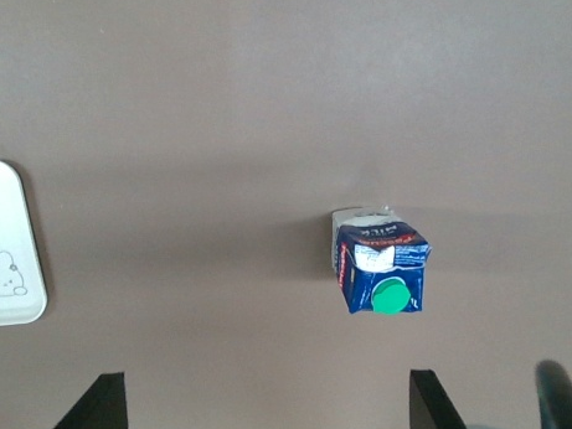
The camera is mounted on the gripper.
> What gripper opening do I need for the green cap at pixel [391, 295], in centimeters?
3.3
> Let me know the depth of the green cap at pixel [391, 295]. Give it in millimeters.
421
